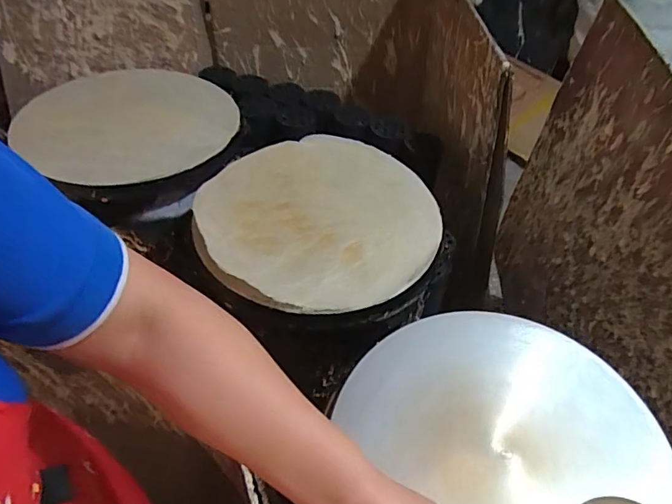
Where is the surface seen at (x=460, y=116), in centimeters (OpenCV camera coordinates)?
(36.2, -38.8, 136.3)

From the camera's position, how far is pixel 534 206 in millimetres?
1403

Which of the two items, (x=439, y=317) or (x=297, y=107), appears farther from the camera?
(x=297, y=107)

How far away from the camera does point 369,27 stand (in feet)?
5.152

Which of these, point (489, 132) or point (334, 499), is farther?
point (489, 132)

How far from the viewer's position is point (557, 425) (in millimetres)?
520

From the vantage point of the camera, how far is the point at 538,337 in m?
0.599

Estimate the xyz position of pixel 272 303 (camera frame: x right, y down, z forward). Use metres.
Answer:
(-0.083, 0.071, 0.643)

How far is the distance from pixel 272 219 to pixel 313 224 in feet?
0.210

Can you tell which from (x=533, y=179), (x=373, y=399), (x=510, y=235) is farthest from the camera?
(x=510, y=235)

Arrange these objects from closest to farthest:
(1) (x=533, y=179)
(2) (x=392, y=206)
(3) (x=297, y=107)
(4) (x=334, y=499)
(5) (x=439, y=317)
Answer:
(4) (x=334, y=499) → (5) (x=439, y=317) → (2) (x=392, y=206) → (3) (x=297, y=107) → (1) (x=533, y=179)

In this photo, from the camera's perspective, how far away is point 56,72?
5.046 feet

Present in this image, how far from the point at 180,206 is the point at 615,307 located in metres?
0.864

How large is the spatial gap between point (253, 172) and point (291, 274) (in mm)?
236

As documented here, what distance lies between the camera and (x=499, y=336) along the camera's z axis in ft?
1.958

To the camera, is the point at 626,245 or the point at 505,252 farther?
the point at 505,252

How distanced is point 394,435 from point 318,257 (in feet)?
0.922

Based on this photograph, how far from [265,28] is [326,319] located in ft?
4.152

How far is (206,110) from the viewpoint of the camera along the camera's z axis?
0.943 meters

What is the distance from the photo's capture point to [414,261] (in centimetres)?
70.4

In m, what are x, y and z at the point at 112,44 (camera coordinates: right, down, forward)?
(-0.654, -0.612, 1.503)

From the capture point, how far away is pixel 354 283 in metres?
0.675

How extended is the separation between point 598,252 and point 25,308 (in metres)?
1.043
